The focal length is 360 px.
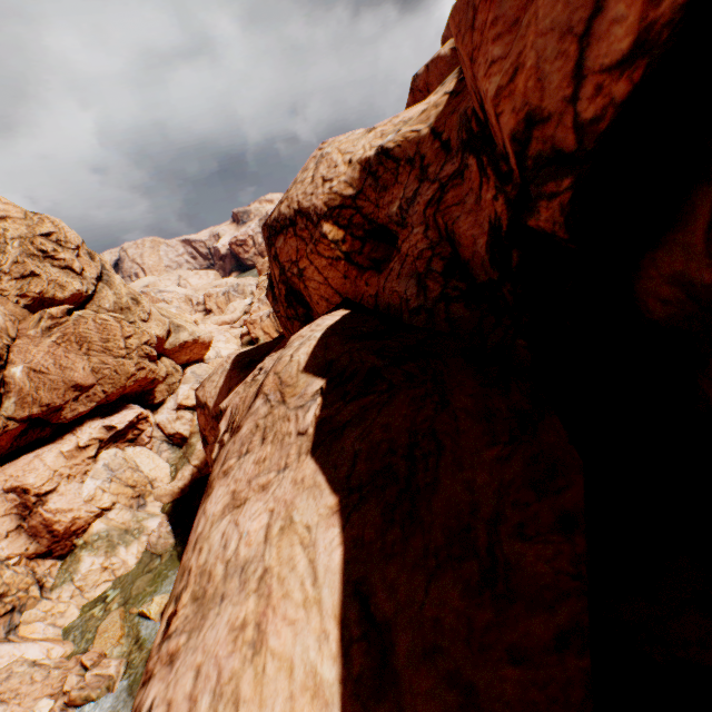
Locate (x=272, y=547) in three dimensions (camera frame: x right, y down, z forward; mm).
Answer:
(-1535, 3506, 6504)

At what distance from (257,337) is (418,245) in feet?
154

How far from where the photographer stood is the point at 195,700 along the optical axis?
5391mm

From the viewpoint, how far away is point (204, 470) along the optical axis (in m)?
38.8

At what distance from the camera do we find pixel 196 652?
596cm

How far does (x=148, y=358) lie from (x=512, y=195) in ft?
138

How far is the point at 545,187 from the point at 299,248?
34.2ft

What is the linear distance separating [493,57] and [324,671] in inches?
397

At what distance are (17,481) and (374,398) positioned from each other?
3596cm

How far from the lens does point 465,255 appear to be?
32.0 feet

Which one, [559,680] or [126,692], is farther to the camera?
[126,692]

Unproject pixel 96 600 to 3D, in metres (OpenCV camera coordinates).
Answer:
(-20.89, 19.63, 28.62)

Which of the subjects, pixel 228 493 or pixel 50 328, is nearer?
pixel 228 493

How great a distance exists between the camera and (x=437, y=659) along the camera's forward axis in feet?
15.0

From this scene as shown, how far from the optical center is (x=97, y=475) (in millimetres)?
33219

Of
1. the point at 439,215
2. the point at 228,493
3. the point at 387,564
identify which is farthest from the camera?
the point at 439,215

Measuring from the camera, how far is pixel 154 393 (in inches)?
1719

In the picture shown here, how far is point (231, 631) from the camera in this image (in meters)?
5.77

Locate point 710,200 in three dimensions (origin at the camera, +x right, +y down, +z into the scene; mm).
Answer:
(5097, -2232, 5121)

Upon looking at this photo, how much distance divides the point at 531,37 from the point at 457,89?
5.90m

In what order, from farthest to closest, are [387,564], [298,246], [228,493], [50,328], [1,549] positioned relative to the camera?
[50,328]
[1,549]
[298,246]
[228,493]
[387,564]

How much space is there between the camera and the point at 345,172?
518 inches

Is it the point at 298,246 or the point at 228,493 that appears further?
the point at 298,246
